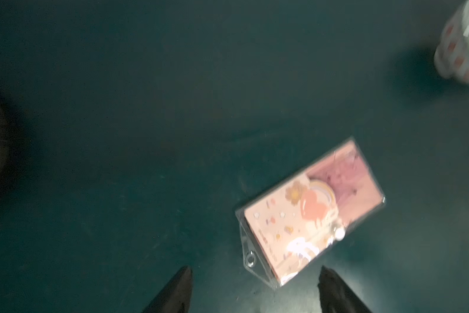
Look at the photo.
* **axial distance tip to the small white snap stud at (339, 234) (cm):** 11
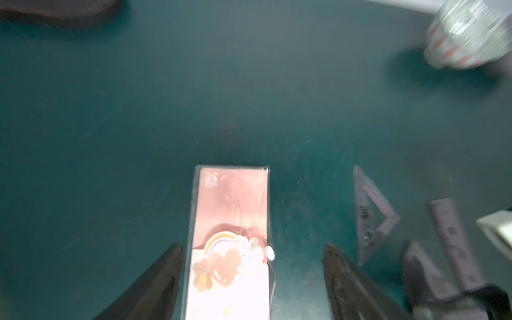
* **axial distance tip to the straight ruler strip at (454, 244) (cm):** 9
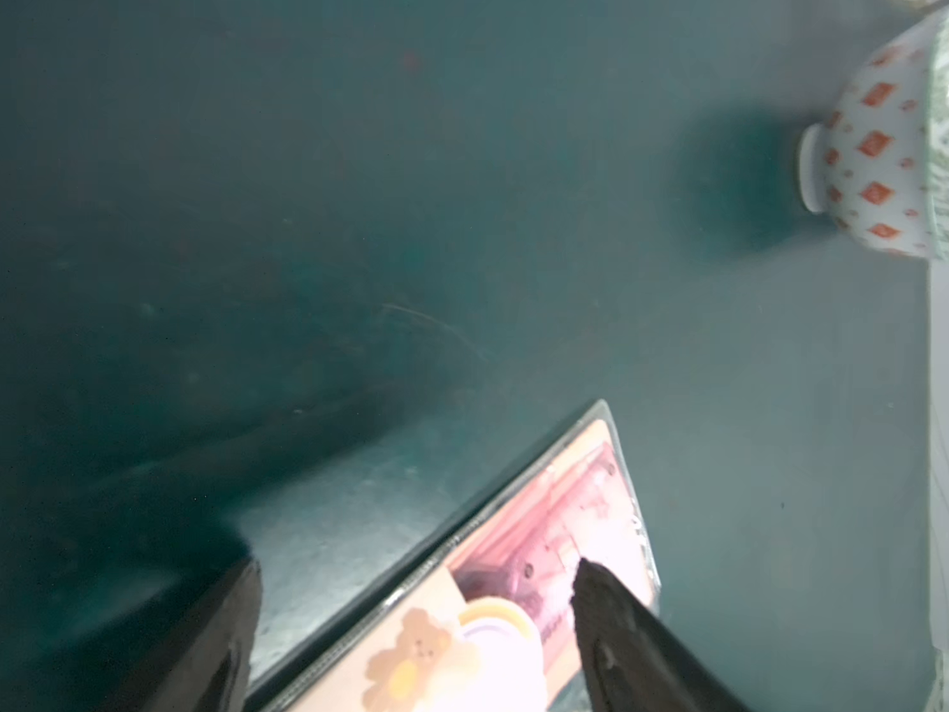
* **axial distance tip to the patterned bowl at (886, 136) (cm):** 16
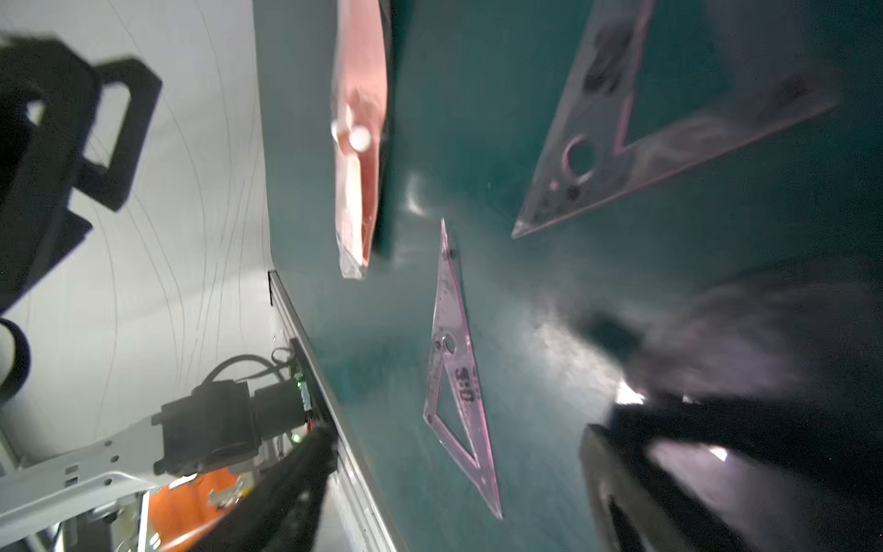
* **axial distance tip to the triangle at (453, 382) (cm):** 6
